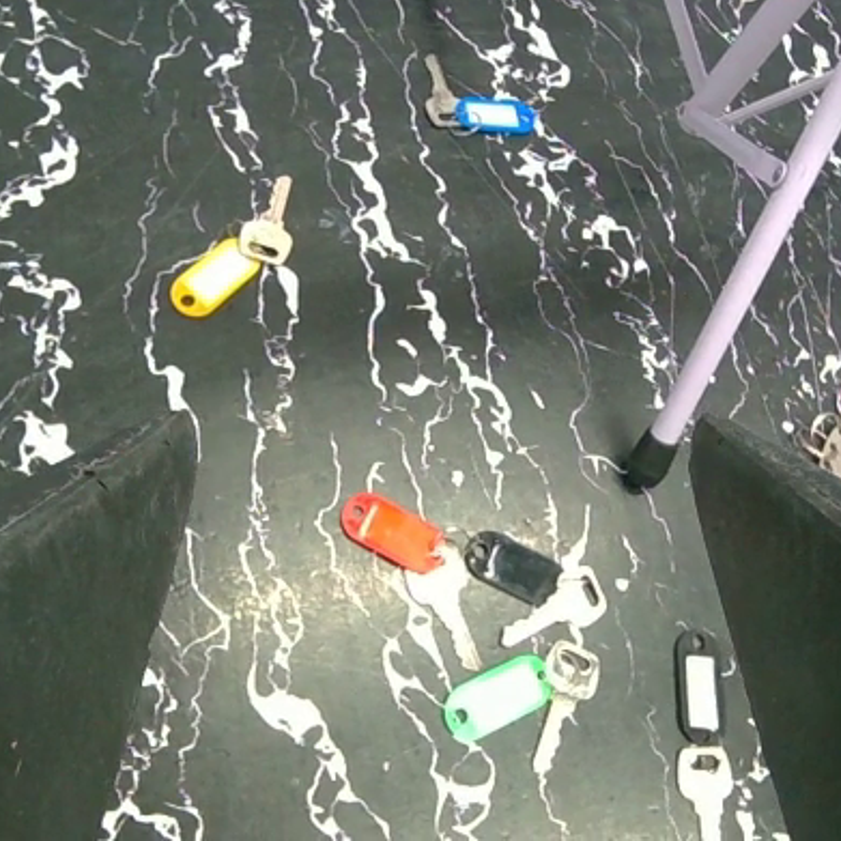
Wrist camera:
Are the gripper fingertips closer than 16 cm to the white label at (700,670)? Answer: no
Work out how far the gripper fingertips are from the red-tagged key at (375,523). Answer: approx. 22.8 cm
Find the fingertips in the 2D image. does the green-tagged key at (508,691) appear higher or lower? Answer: lower
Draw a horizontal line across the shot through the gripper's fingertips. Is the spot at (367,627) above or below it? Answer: below
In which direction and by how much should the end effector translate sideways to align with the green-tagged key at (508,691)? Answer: right 2.5 cm
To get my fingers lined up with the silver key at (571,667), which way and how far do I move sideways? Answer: right 5.3 cm
